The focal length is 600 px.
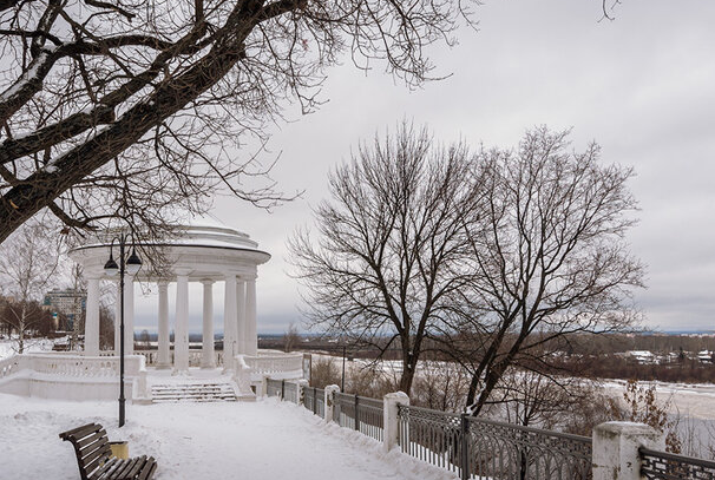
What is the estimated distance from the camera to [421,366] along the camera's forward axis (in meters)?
24.4

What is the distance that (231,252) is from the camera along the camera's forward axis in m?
24.6

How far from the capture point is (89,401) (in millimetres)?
19283

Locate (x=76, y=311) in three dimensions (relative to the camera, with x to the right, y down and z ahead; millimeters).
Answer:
(-19506, 5000, 39448)

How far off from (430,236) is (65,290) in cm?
2677

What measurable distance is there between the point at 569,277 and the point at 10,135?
17.5 metres

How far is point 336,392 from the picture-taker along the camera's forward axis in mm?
14217

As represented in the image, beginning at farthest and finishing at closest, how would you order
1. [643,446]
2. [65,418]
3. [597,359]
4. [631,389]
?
[597,359], [631,389], [65,418], [643,446]

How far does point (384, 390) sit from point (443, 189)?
1168 cm

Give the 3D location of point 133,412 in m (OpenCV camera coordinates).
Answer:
(-6.42, 4.93, 16.54)

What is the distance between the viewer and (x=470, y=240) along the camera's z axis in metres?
19.5

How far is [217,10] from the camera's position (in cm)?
515

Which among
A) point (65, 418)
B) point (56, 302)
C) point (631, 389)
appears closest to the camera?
point (65, 418)

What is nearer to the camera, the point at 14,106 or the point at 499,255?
the point at 14,106

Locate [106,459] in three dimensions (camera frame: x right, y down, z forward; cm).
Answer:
(-329, 288, 755)

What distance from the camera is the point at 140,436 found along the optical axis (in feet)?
37.3

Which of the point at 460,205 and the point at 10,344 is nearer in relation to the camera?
the point at 460,205

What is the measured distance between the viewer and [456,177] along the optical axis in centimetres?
1992

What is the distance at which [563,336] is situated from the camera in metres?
20.1

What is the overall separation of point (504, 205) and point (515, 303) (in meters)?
3.21

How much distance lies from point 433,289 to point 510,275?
2.61m

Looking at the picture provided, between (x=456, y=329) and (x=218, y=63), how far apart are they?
1600 cm
